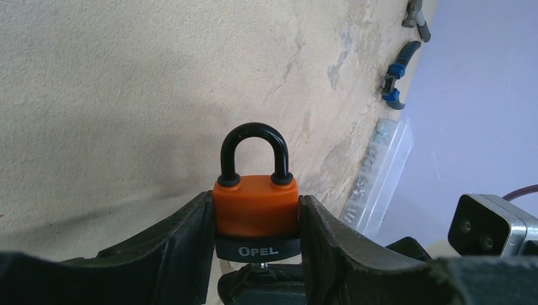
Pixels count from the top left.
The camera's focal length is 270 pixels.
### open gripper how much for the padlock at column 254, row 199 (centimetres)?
4.0 cm

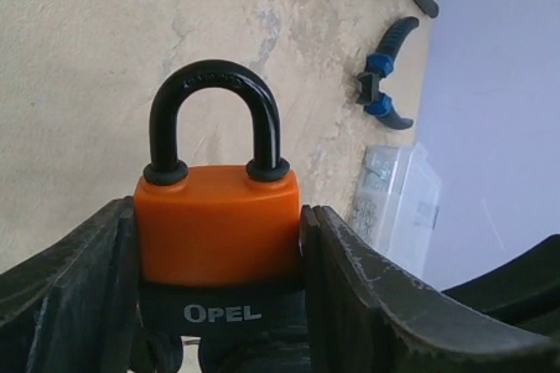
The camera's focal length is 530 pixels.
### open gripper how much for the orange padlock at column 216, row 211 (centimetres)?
3.9 cm

